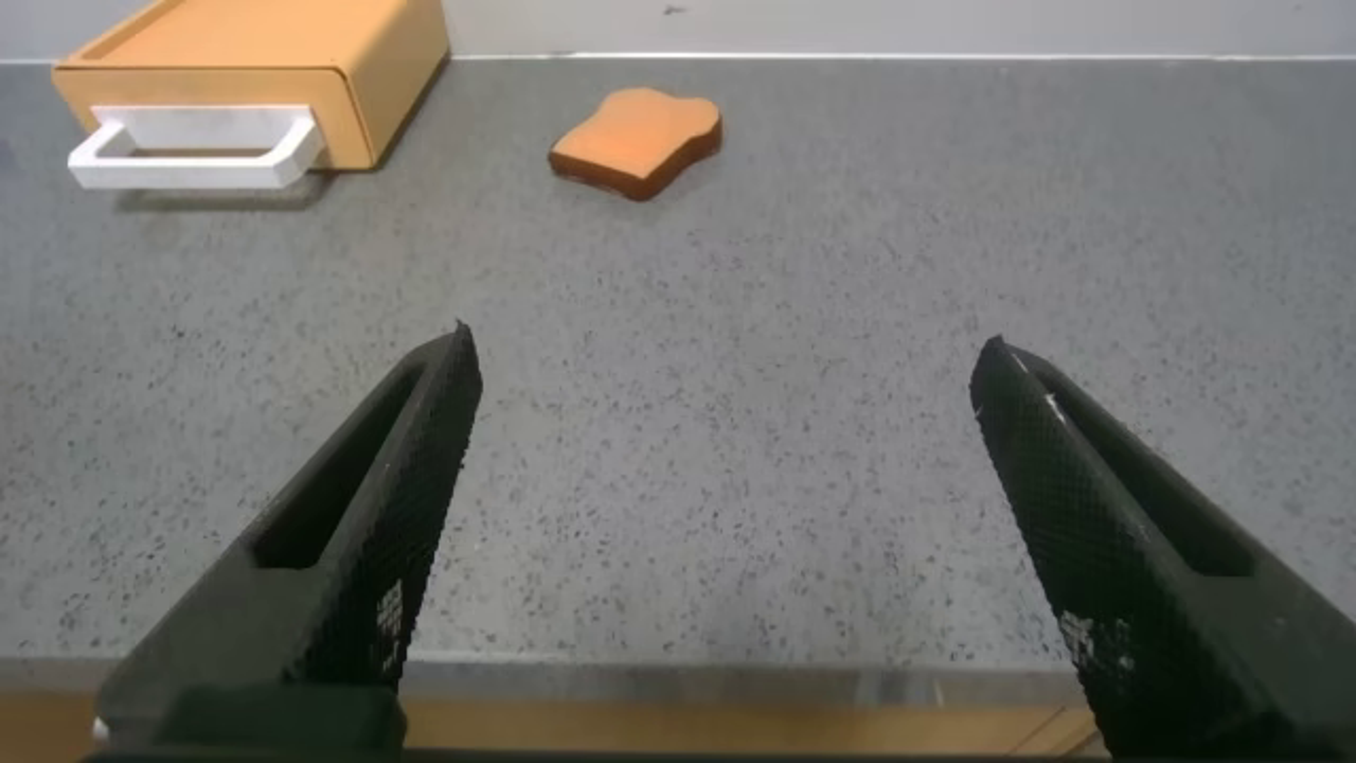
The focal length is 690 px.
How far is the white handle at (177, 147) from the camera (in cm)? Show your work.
Real span ≈ 15.3 cm
Opposite edges: (77, 147), (323, 147)
Apparent span = 323 - 77 = 246 px
Depth = focal length · real span / apparent span = 690 · 15.3 / 246 = 42.9 cm
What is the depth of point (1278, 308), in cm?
38.3
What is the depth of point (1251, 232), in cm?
43.3
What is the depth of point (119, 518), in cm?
29.9
